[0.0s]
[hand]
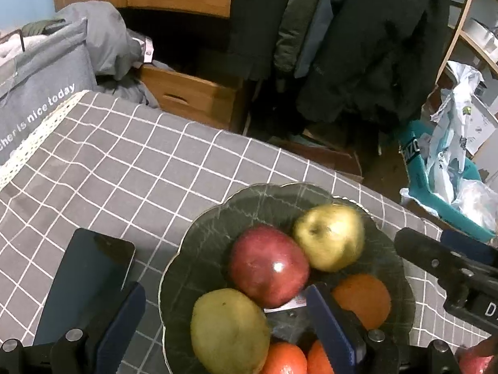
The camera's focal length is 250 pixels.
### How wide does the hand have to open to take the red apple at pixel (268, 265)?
66 millimetres

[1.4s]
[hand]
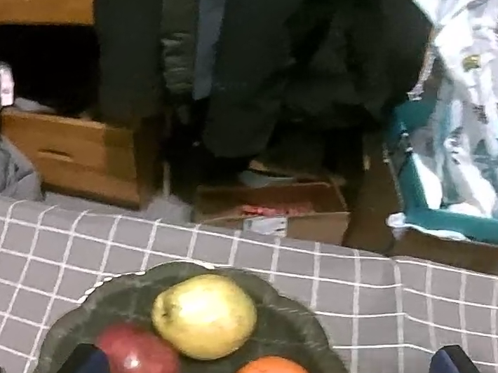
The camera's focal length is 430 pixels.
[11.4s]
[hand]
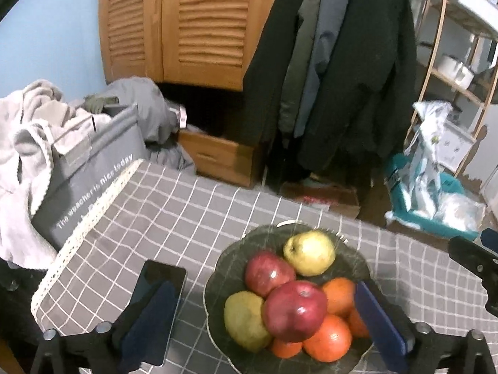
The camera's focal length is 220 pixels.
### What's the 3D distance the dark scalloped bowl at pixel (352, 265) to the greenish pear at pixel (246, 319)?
187 millimetres

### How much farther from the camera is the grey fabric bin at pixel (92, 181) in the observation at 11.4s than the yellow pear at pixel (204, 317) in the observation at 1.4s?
47 millimetres

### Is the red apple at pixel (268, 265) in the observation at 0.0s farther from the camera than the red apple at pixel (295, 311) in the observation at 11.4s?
No

